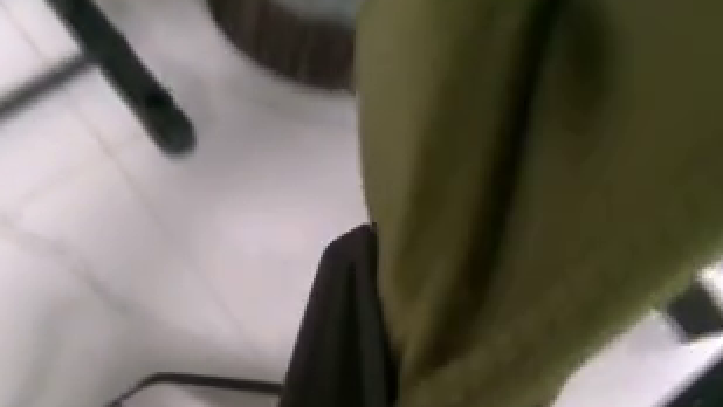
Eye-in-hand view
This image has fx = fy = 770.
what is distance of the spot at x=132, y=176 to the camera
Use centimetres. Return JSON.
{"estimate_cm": 79.0}
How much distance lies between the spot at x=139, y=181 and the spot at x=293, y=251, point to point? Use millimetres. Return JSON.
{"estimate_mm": 178}
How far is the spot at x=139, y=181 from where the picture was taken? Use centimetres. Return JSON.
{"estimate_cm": 79.0}
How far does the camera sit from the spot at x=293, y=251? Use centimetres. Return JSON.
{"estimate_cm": 81.0}
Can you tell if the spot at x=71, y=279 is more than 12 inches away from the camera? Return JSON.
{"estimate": true}
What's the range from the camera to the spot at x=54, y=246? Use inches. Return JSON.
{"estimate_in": 29.4}
